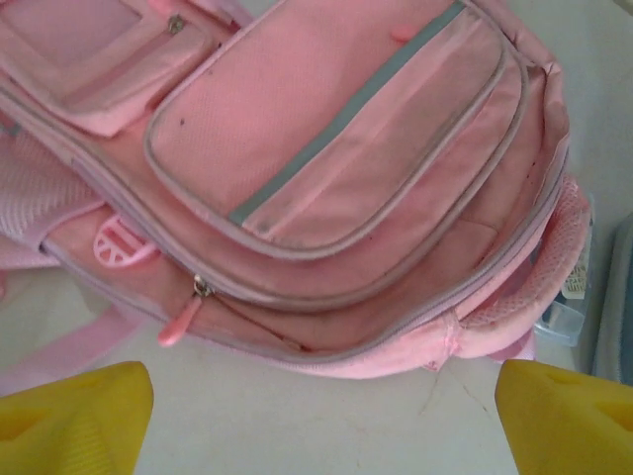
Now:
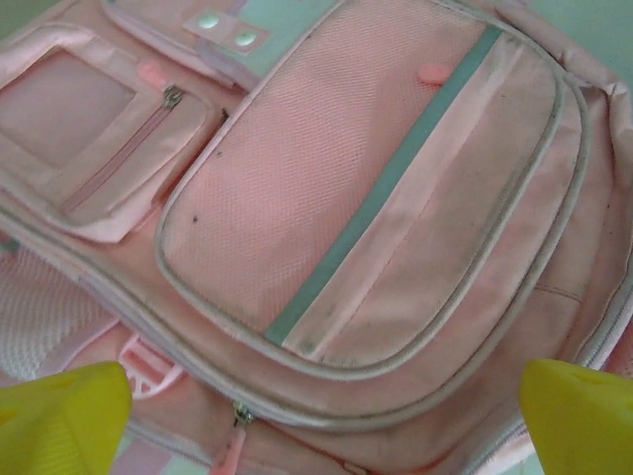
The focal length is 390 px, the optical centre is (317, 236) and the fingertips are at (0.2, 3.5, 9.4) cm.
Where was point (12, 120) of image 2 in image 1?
[25, 23]
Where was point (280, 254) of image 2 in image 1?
[251, 157]
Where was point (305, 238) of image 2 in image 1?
[274, 147]
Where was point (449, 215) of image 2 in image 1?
[396, 141]
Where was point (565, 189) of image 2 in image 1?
[499, 140]
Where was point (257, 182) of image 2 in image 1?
[240, 99]
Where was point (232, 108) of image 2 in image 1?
[226, 40]
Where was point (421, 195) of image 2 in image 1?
[376, 125]
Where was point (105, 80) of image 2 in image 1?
[115, 3]
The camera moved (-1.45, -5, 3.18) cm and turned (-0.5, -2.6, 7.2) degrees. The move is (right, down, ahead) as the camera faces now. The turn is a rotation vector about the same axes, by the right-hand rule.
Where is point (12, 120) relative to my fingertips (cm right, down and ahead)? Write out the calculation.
Match in image 1: (25, 23)
Lens distortion: small
With the camera's turn undone = (25, 23) rotated by (0.5, 2.6, -7.2) degrees = (27, 62)
Shift in y = 62 - 120 = -58 px
Pixels from centre = 62 - 236 = -174 px
Depth = (focal length * move down - pixels from centre * move ahead) / shift = (390 * (-5) - (-174) * 3.18) / (-58) = (-1950 - (-553.32)) / (-58) = -1396.68 / (-58) = 24.1 cm
Right of the camera: about -19.1 cm
Down from the camera: about -7.3 cm
Offset = (right, down, depth) - fingertips = (-19.1, -7.3, 24.1) - (0.2, 3.5, 9.4) = (-19.3, -10.8, 14.7) cm
Is that point where the fingertips would close? no
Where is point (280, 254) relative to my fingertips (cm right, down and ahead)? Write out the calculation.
Match in image 1: (251, 157)
Lens distortion: small
With the camera's turn undone = (251, 157) rotated by (0.5, 2.6, -7.2) degrees = (259, 162)
Shift in y = 162 - 254 = -92 px
Pixels from centre = 162 - 236 = -74 px
Depth = (focal length * move down - pixels from centre * move ahead) / shift = (390 * (-5) - (-74) * 3.18) / (-92) = (-1950 - (-235.32)) / (-92) = -1714.68 / (-92) = 18.6 cm
Right of the camera = (x - centre x) * depth / focal length = (280 - 317) * 18.6 / 390 = -1.8 cm
Down from the camera = (y - centre y) * depth / focal length = (254 - 236) * 18.6 / 390 = 0.9 cm
Offset = (right, down, depth) - fingertips = (-1.8, 0.9, 18.6) - (0.2, 3.5, 9.4) = (-2.0, -2.6, 9.2) cm
Is that point where the fingertips would close? no
